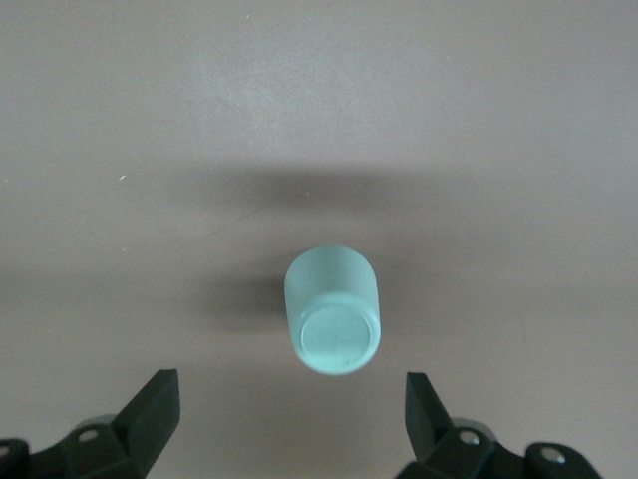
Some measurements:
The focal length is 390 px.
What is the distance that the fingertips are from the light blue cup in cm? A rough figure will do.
9cm
